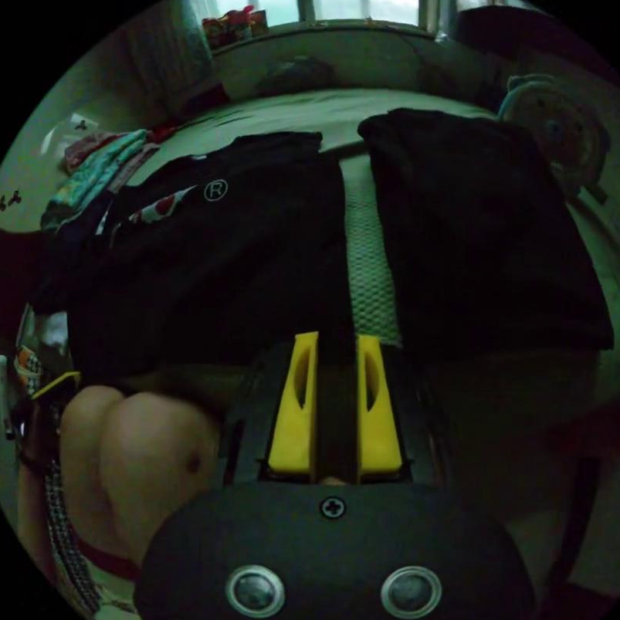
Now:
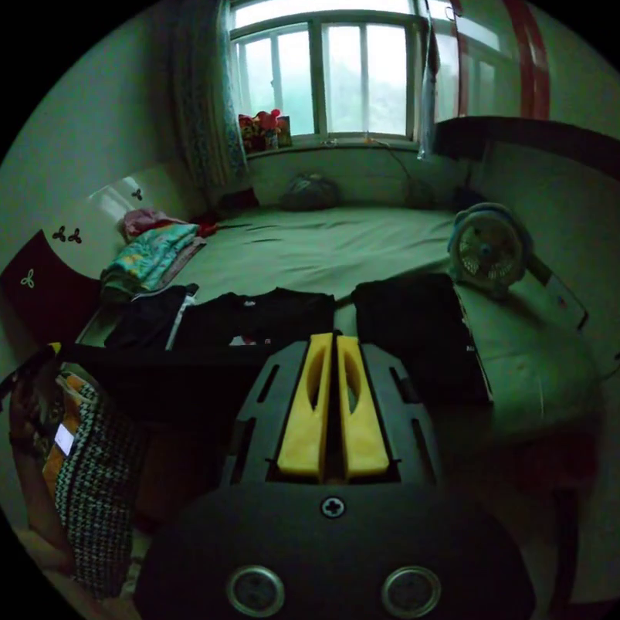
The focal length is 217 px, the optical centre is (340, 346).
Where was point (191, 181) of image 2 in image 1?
[146, 95]
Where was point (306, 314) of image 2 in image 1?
[275, 171]
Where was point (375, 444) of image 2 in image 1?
moved
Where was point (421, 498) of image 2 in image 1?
on the gripper
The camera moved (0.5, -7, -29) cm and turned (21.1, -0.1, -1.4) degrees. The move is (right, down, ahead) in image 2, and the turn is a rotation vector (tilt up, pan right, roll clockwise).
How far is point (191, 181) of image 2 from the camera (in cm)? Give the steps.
Match in image 1: (146, 95)
Lens distortion: too large to triangulate
Estimated depth ≈ 128.0 cm
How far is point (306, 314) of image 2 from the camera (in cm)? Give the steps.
Match in image 1: (275, 171)
Lens distortion: too large to triangulate
Estimated depth ≈ 64.9 cm
